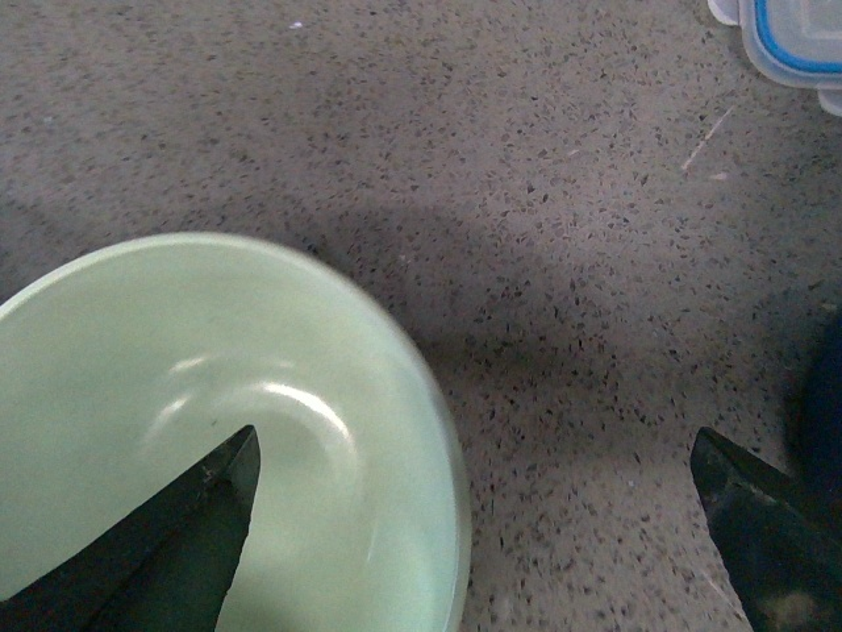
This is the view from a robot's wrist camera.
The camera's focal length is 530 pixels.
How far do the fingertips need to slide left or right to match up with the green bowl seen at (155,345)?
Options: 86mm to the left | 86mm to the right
86mm to the left
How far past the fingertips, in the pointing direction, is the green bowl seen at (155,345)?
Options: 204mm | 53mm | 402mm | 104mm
53mm
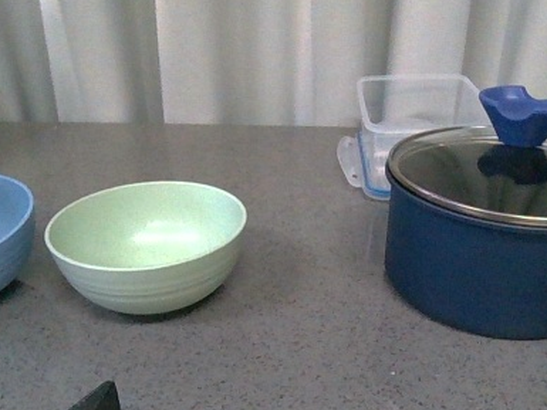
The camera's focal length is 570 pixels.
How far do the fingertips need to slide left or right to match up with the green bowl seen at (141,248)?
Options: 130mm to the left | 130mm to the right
130mm to the left
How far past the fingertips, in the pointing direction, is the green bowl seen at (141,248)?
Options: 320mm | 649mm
320mm
